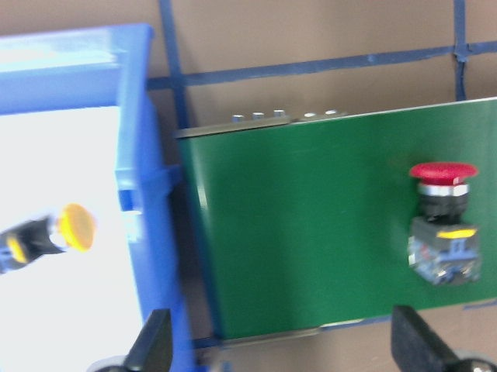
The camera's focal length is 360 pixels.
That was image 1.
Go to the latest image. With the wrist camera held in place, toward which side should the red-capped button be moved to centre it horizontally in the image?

left

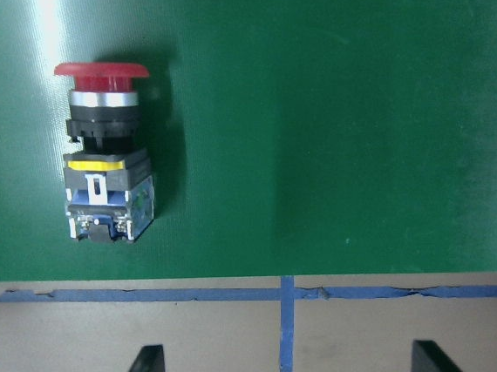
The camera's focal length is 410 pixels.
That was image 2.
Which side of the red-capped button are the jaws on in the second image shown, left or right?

right

